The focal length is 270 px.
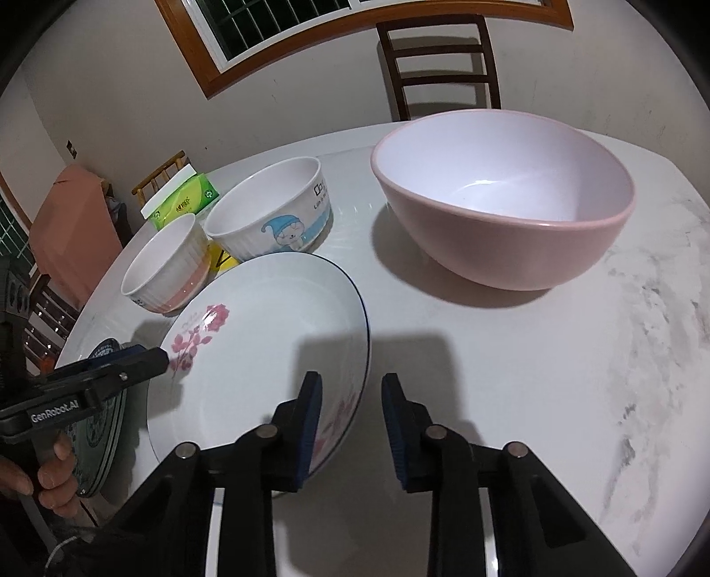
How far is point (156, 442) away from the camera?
0.424 feet

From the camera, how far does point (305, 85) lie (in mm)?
798

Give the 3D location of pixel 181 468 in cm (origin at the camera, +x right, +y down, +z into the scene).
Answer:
(-4.8, 4.6, 5.6)

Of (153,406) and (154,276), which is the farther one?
(154,276)

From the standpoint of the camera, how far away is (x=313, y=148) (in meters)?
0.430

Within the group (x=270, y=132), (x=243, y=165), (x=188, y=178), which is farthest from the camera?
(x=270, y=132)

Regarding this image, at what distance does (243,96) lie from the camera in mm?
862

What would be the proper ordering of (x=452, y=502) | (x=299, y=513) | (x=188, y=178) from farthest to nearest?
(x=188, y=178)
(x=299, y=513)
(x=452, y=502)

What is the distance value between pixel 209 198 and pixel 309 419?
491mm

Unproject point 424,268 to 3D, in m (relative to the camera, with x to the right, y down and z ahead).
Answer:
(0.051, -0.027, 0.185)

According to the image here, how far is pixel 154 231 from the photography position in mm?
512

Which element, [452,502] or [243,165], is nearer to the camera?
[452,502]

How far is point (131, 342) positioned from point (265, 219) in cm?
25.8

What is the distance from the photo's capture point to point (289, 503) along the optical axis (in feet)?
0.382

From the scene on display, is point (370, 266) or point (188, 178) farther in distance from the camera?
point (188, 178)

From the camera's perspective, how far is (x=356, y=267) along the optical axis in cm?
20.5

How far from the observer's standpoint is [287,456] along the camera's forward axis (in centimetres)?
7.0

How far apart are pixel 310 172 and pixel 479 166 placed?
0.147 meters

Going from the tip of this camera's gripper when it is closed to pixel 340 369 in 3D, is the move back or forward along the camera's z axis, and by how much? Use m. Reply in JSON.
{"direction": "forward", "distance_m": 0.022}

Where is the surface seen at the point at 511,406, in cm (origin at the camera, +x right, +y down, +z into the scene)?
(8.1, 5.0, 11.4)

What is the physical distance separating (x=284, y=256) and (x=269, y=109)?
1.125 meters

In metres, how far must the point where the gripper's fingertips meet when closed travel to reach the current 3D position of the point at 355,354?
0.019

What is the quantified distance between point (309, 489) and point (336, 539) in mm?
32

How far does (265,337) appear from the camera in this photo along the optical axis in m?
0.185

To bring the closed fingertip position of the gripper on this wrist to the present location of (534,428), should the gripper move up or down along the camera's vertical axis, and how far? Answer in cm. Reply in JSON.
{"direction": "down", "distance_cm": 2.3}

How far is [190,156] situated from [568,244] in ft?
5.583

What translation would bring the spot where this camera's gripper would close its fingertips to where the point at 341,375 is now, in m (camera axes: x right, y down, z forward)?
(-0.006, 0.001, 0.019)
